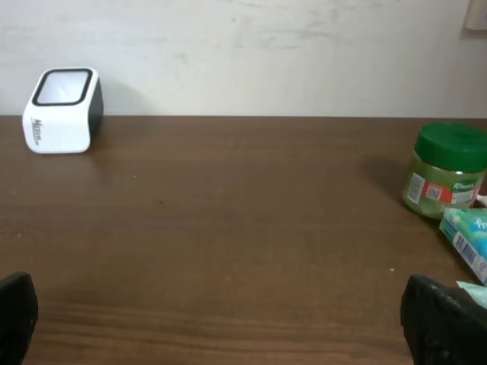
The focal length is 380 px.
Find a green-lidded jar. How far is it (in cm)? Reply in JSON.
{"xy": [454, 146], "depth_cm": 34.8}
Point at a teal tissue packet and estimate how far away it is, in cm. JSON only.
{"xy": [481, 233], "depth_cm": 31.2}
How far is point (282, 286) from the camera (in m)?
0.313
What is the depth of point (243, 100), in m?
0.617
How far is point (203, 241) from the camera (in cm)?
36.4
